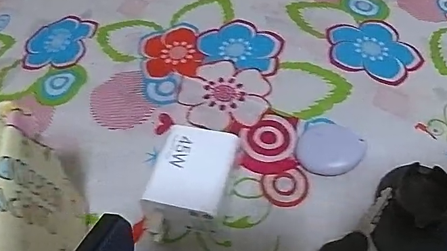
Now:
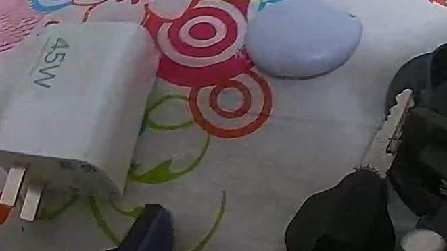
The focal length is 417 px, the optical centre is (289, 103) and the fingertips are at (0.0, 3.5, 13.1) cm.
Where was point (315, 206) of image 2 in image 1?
[328, 249]
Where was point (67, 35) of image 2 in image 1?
[189, 135]
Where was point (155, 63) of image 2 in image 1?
[240, 157]
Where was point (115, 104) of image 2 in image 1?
[223, 184]
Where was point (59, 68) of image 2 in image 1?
[186, 156]
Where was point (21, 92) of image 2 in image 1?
[161, 167]
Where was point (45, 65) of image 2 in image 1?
[176, 152]
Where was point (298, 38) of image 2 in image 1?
[327, 152]
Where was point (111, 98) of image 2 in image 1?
[222, 180]
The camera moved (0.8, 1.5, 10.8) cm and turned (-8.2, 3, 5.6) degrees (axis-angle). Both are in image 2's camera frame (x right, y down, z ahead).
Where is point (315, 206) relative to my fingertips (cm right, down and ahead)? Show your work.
Same point in image 1: (328, 249)
Lens distortion: too large to triangulate
Depth ≈ 12.1 cm
Right of the camera = (x - centre x) * depth / focal length = (315 - 289) * 12.1 / 417 = 0.8 cm
Down from the camera = (y - centre y) * depth / focal length = (206 - 103) * 12.1 / 417 = 3.0 cm
From the fingertips = (right, down, depth) - fingertips = (0.8, 3.0, 12.1) - (0.0, 3.5, 13.1) = (0.8, -0.5, -1.0) cm
If I closed now, would that point be between the fingertips? yes
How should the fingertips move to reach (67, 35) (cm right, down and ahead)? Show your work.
Same point in image 1: (189, 135)
Lens distortion: too large to triangulate
Depth ≈ 13.4 cm
Right of the camera ≈ -8.0 cm
Down from the camera ≈ -2.5 cm
From the fingertips = (right, down, depth) - fingertips = (-8.0, -2.5, 13.4) - (0.0, 3.5, 13.1) = (-8.0, -6.0, 0.3) cm
If I closed now, would that point be between the fingertips? no
